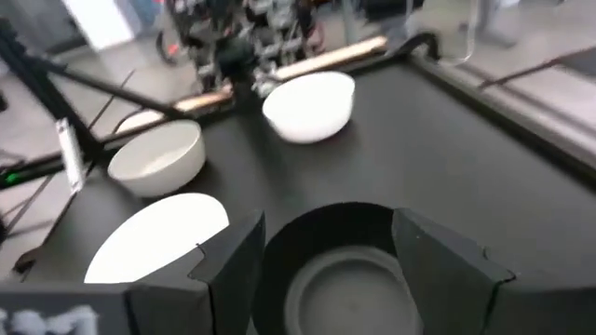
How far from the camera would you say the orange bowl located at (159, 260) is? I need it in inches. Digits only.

No orange bowl in this image

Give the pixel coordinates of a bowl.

(344, 278)

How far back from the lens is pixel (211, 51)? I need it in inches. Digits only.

23.6

